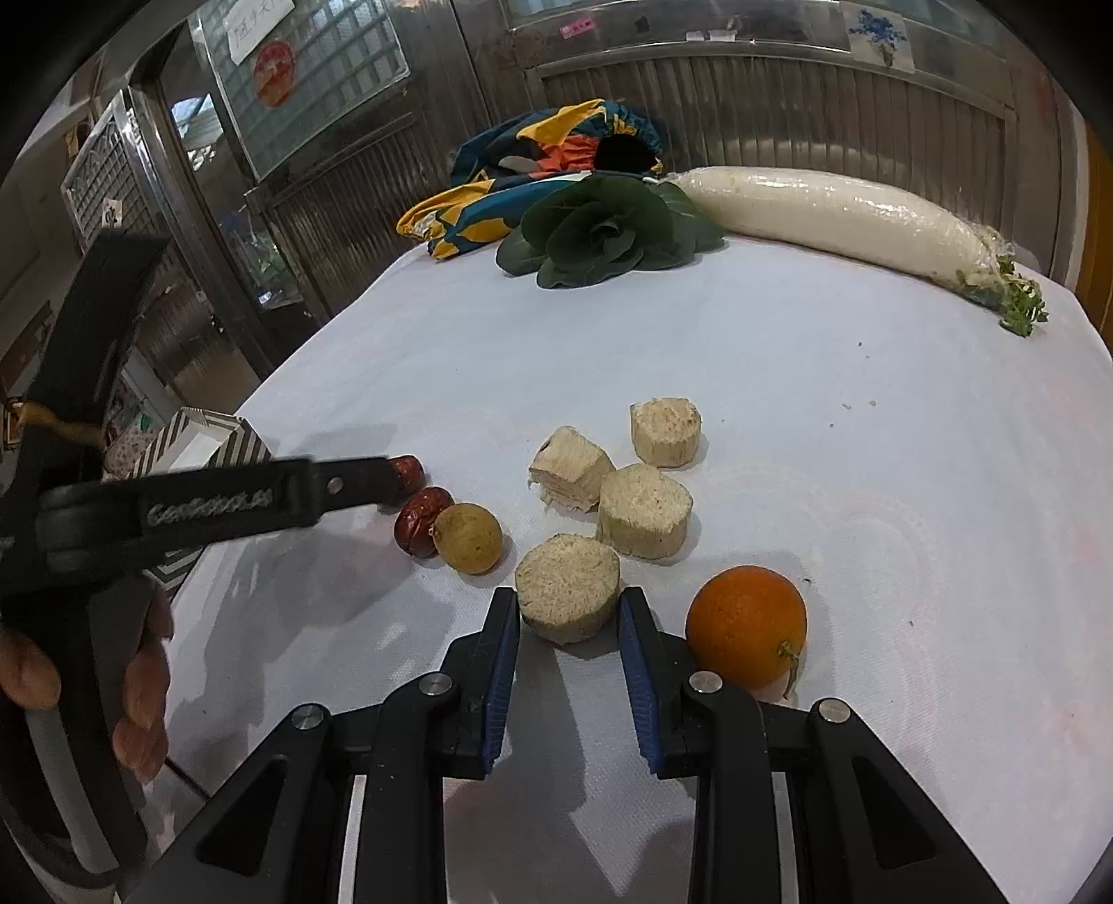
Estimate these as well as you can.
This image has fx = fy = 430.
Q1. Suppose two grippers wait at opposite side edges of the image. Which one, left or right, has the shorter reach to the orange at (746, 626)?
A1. Right

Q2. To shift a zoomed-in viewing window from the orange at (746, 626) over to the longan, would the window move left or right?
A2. Left

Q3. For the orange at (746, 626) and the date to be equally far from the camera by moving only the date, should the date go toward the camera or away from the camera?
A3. Toward the camera

